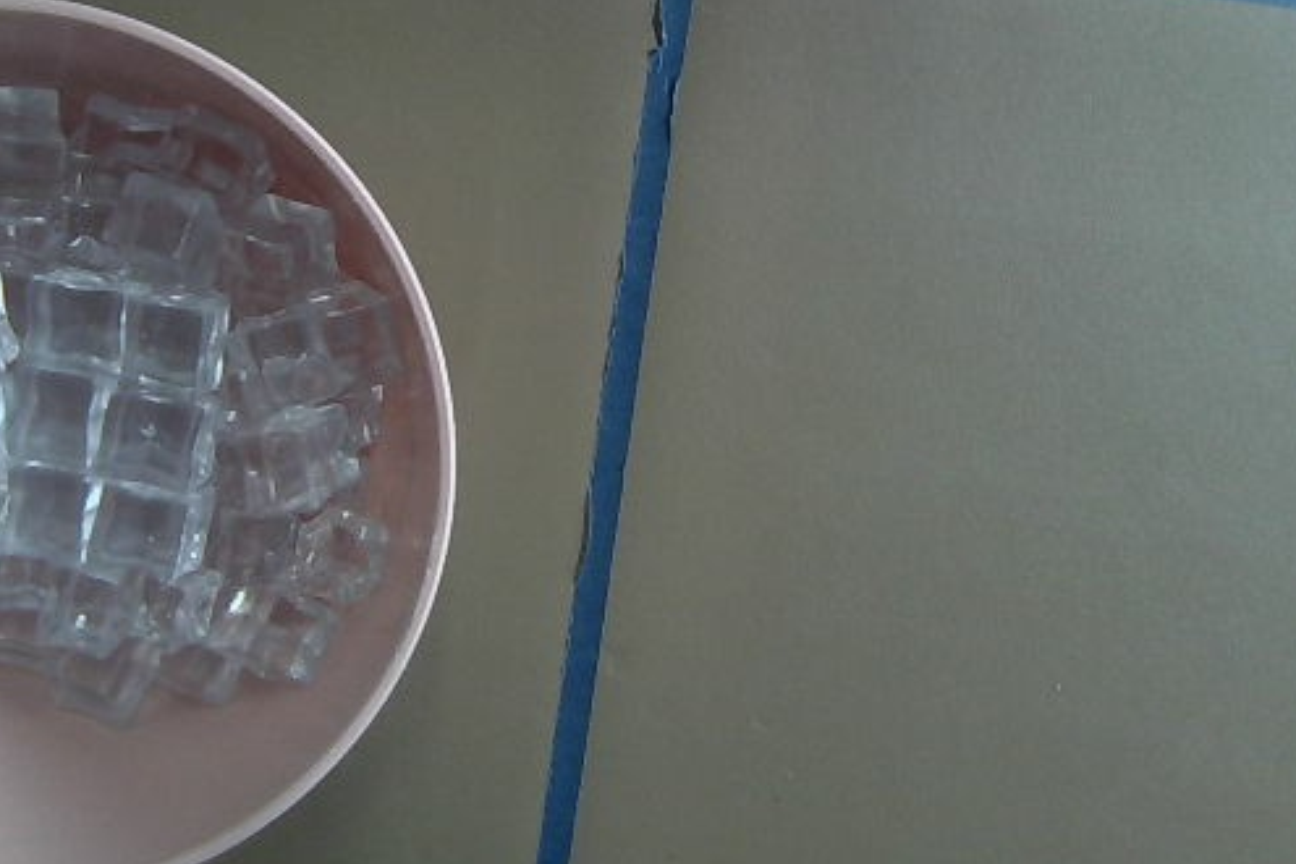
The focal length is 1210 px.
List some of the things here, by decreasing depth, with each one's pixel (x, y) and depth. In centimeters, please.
- clear plastic cube: [113, 687]; 32.2 cm
- clear plastic cube: [294, 634]; 31.7 cm
- clear plastic cube: [339, 553]; 31.7 cm
- clear plastic cube: [134, 527]; 30.7 cm
- clear plastic cube: [284, 250]; 30.7 cm
- clear plastic cube: [158, 438]; 30.6 cm
- clear plastic cube: [171, 339]; 30.6 cm
- clear plastic cube: [53, 511]; 30.6 cm
- clear plastic cube: [168, 231]; 30.5 cm
- clear plastic cube: [113, 134]; 30.5 cm
- clear plastic cube: [74, 315]; 30.5 cm
- clear plastic cube: [56, 412]; 30.5 cm
- clear plastic cube: [229, 161]; 30.4 cm

